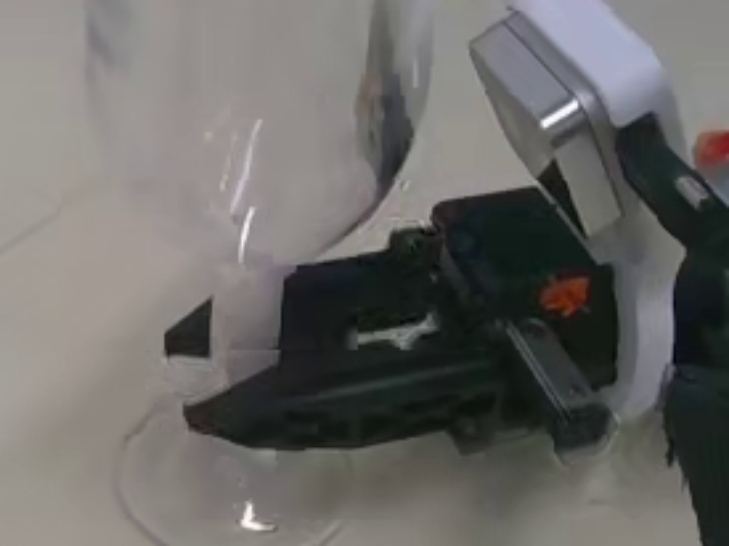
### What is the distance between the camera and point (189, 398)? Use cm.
27 centimeters

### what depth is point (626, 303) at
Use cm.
25 centimeters

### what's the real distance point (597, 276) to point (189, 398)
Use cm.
10 centimeters

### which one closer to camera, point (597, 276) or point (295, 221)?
point (295, 221)

